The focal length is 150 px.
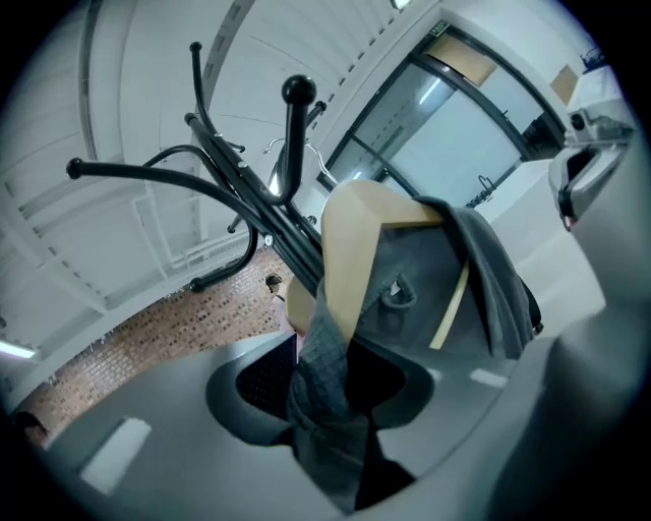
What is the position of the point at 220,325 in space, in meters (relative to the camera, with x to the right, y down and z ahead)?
(-1.413, 0.940, 1.834)

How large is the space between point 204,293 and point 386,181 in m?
3.198

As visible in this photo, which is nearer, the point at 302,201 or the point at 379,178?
the point at 379,178

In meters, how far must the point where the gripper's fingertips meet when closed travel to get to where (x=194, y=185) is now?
0.203

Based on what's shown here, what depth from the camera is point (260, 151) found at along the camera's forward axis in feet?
5.387

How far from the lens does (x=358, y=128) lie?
6.399 feet

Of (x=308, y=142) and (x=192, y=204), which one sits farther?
(x=308, y=142)

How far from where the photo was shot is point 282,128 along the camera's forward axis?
1.554 m

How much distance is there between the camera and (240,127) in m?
1.185

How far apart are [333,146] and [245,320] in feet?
9.974

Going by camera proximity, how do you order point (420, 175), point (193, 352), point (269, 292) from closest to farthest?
point (193, 352) < point (420, 175) < point (269, 292)

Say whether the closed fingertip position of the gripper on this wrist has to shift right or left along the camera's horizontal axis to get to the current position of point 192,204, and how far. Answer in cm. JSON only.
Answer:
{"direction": "left", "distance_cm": 153.1}

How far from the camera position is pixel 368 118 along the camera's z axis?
179.6 cm

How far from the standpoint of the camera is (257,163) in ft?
5.807

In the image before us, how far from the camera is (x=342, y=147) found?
7.227 feet

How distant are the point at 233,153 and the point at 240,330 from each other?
2.374 meters

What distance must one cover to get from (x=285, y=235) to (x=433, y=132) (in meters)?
2.614

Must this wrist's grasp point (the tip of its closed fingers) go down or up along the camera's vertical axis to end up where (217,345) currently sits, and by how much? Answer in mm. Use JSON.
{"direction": "down", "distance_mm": 1118}

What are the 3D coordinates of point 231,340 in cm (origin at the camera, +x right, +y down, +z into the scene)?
(-124.0, 114.0, 180.7)

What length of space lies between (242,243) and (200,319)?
1500mm

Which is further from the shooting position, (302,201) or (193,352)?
(302,201)

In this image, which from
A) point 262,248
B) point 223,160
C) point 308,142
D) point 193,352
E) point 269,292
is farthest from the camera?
point 262,248

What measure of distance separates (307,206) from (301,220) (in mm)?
2730

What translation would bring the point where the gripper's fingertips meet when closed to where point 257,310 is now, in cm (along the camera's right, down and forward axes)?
(-99.6, 77.2, 213.3)

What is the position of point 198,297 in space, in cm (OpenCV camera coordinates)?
(-177.0, 57.2, 185.2)

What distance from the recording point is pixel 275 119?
53.91 inches

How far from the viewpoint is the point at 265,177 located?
6.939 feet
